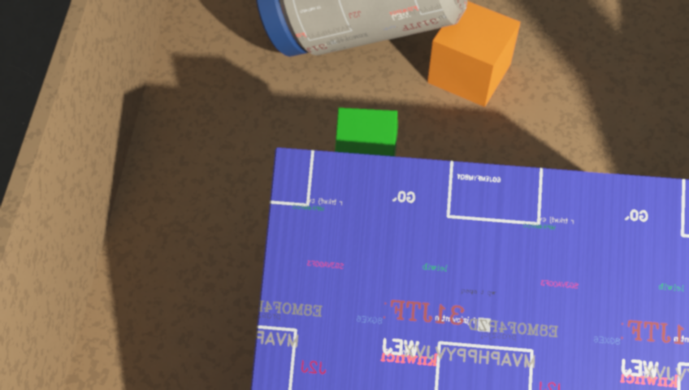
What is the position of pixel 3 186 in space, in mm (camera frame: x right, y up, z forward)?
(-203, 5, 551)

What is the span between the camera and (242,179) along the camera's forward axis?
550 millimetres

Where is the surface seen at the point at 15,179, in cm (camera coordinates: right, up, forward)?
(-14.6, 0.7, 41.0)

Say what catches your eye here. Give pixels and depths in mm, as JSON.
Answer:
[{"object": "block", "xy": [366, 132], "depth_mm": 446}]

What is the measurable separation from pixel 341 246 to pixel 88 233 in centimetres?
16.5

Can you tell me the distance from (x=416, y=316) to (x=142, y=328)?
17.2cm

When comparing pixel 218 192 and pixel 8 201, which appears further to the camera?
pixel 218 192

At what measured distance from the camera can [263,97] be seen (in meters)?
0.584

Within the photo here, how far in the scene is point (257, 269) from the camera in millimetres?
518

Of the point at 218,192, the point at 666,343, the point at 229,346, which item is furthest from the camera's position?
the point at 218,192

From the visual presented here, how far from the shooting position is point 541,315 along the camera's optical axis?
0.400 m

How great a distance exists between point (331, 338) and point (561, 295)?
0.334 feet

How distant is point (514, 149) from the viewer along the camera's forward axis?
56.2 cm

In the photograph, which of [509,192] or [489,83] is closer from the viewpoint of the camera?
[509,192]

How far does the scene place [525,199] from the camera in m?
0.409

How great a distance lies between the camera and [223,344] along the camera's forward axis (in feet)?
1.620

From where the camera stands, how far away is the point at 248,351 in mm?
492

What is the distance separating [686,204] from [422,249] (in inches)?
4.64
